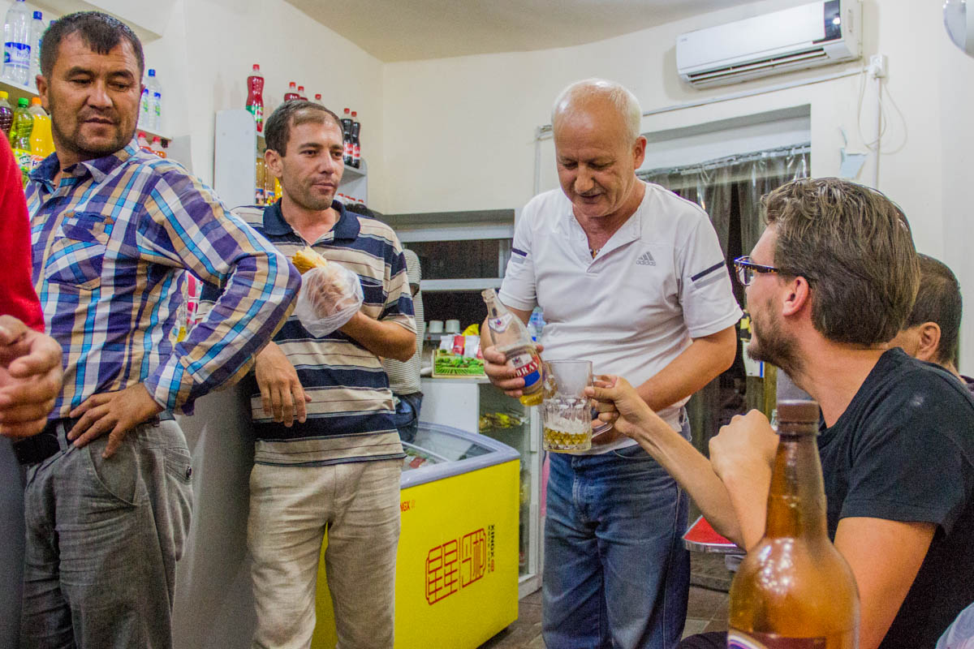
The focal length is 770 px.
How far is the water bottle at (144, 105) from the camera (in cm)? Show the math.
Edges: (143, 82), (144, 129)
Real size: about 21.7 cm
Apparent size = sqrt((144 - 143)^2 + (129 - 82)^2) = 47 px
Distance from the camera = focal length * real size / apparent size = 770 * 21.7 / 47 = 355.5 cm
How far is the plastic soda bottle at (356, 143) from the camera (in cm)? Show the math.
Edges: (355, 111), (357, 168)
Real size: about 35.9 cm
Apparent size = sqrt((357 - 355)^2 + (168 - 111)^2) = 57 px
Distance from the camera = focal length * real size / apparent size = 770 * 35.9 / 57 = 485.0 cm
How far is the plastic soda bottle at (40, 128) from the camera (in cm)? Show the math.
Edges: (35, 96), (43, 157)
Real size: about 23.4 cm
Apparent size = sqrt((43 - 35)^2 + (157 - 96)^2) = 62 px
Distance from the camera = focal length * real size / apparent size = 770 * 23.4 / 62 = 290.6 cm
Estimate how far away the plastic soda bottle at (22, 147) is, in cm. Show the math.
Edges: (27, 98), (24, 186)
Real size: about 33.1 cm
Apparent size = sqrt((27 - 24)^2 + (186 - 98)^2) = 88 px
Distance from the camera = focal length * real size / apparent size = 770 * 33.1 / 88 = 289.6 cm
